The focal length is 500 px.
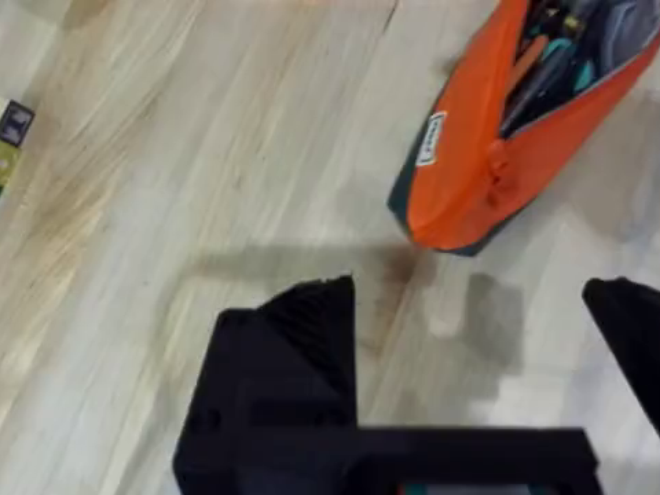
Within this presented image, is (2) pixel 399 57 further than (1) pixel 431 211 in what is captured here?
Yes

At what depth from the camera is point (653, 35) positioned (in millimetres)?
292

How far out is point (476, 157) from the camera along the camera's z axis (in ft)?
0.933

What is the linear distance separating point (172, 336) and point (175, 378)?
0.030 metres

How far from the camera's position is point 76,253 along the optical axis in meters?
0.377

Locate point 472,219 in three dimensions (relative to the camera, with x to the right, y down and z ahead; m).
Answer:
(0.091, -0.018, 0.314)

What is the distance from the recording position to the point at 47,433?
1.193 feet

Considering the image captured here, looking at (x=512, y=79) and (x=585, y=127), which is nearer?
(x=585, y=127)

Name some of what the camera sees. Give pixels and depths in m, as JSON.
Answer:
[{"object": "bag", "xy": [473, 151], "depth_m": 0.286}]

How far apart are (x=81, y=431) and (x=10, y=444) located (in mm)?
50

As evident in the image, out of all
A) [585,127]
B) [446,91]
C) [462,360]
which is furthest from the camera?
[462,360]

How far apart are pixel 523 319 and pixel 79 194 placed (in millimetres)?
342

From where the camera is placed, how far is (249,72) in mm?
389

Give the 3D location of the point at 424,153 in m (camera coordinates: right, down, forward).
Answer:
(0.065, -0.065, 0.343)

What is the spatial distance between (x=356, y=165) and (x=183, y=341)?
7.15 inches

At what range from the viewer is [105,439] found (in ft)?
1.189

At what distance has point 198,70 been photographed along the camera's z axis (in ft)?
1.279

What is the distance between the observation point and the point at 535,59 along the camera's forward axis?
13.93 inches
